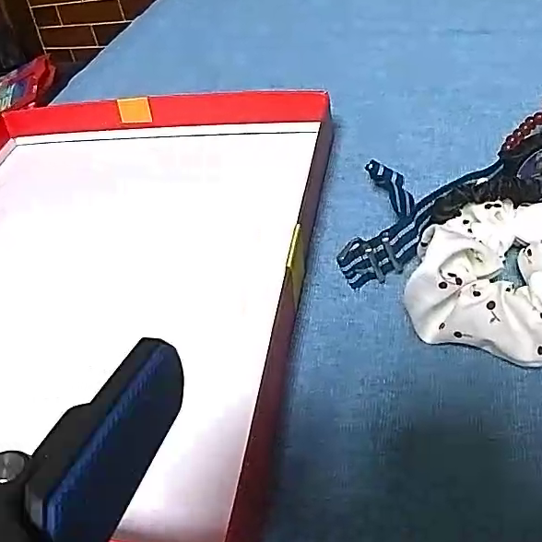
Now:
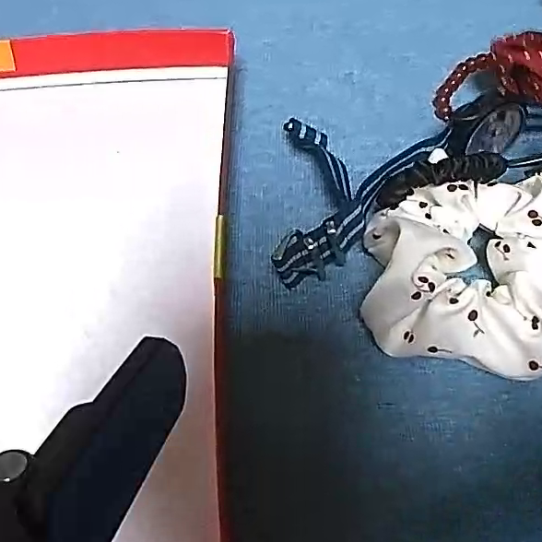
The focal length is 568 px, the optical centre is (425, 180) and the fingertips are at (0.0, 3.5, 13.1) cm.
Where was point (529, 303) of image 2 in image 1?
out of view
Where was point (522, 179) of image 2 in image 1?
out of view
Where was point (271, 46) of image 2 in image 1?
[367, 107]
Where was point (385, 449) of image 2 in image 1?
[408, 418]
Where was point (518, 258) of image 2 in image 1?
[538, 261]
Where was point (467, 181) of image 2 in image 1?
[503, 200]
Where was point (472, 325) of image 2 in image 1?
[489, 314]
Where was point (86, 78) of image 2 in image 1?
[209, 130]
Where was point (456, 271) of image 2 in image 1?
[485, 273]
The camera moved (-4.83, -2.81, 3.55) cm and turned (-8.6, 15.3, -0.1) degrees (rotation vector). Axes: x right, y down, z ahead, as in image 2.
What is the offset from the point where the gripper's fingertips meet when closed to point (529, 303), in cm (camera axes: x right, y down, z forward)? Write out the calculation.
In image 1: out of view, so can't triangulate
Estimated depth ≈ 18.5 cm
Right of the camera = (x − centre x) × depth ÷ focal length = (529 − 425) × 18.5 ÷ 568 = 3.4 cm
Down from the camera = (y − centre y) × depth ÷ focal length = (303 − 180) × 18.5 ÷ 568 = 4.0 cm
From the fingertips = (right, down, depth) − fingertips = (3.4, 4.0, 18.5) − (0.0, 3.5, 13.1) = (3.4, 0.5, 5.4) cm
Between the fingers? no
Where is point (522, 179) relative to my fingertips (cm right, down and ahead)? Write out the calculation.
In image 1: out of view, so can't triangulate
Estimated depth ≈ 22.2 cm
Right of the camera = (x − centre x) × depth ÷ focal length = (522 − 425) × 22.2 ÷ 568 = 3.8 cm
Down from the camera = (y − centre y) × depth ÷ focal length = (179 − 180) × 22.2 ÷ 568 = 0.0 cm
From the fingertips = (right, down, depth) − fingertips = (3.8, 0.0, 22.2) − (0.0, 3.5, 13.1) = (3.8, -3.5, 9.1) cm
Between the fingers? no
